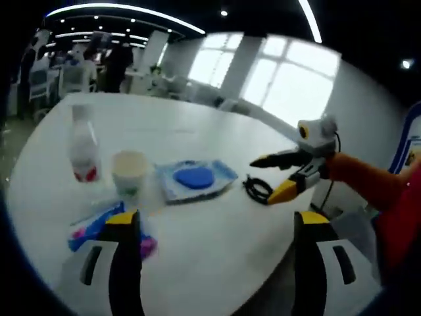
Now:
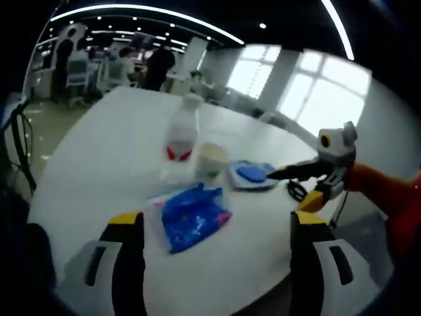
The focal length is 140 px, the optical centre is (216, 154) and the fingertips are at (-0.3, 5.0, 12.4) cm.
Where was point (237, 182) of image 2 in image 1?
[172, 194]
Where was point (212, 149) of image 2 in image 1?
[126, 160]
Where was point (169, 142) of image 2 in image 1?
[72, 162]
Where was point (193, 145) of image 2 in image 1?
[98, 162]
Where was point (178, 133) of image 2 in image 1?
[75, 152]
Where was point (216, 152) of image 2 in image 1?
[129, 163]
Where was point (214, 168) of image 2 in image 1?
[130, 185]
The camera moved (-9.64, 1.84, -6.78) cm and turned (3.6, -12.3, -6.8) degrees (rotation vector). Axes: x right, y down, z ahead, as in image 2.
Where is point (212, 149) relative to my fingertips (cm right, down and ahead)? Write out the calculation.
Same point in image 1: (126, 160)
Lens distortion: too large to triangulate
Estimated depth: about 29.7 cm
Right of the camera: about -0.7 cm
Down from the camera: about -1.2 cm
Offset = (right, down, depth) - fingertips = (-0.7, -1.2, 29.7) - (-0.3, 5.0, 12.4) = (-0.4, -6.2, 17.3) cm
Between the fingers? no
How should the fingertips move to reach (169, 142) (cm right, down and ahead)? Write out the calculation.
Same point in image 1: (72, 162)
Lens distortion: too large to triangulate
Estimated depth: about 22.3 cm
Right of the camera: about -7.8 cm
Down from the camera: about -2.0 cm
Offset = (right, down, depth) - fingertips = (-7.8, -2.0, 22.3) - (-0.3, 5.0, 12.4) = (-7.5, -7.0, 9.9) cm
Between the fingers? no
